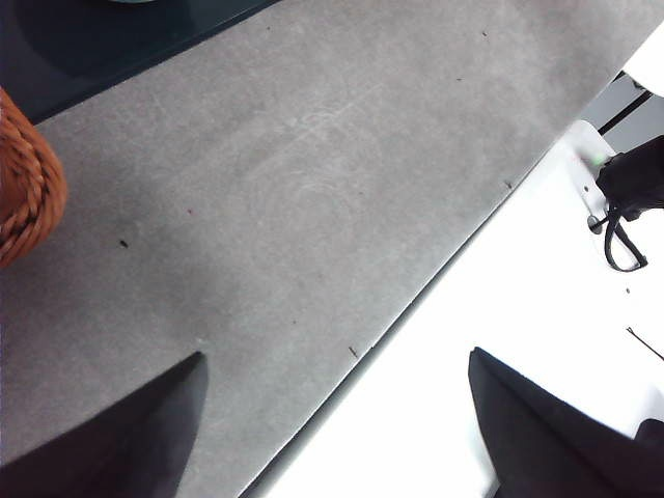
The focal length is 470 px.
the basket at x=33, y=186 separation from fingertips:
168 mm
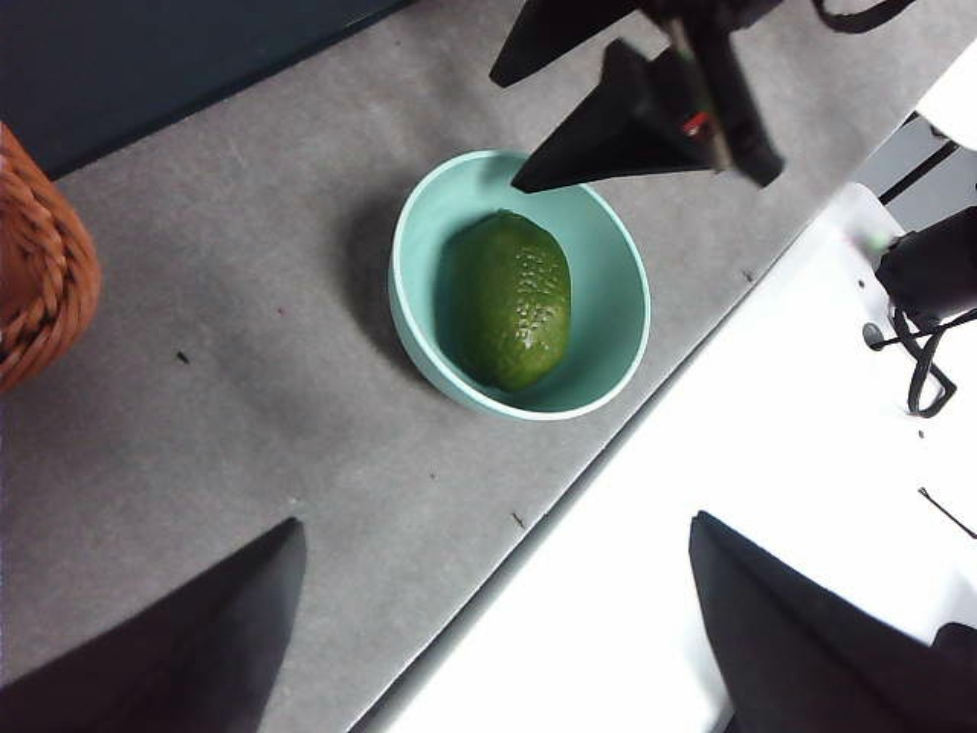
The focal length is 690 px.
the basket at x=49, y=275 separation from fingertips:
168 mm
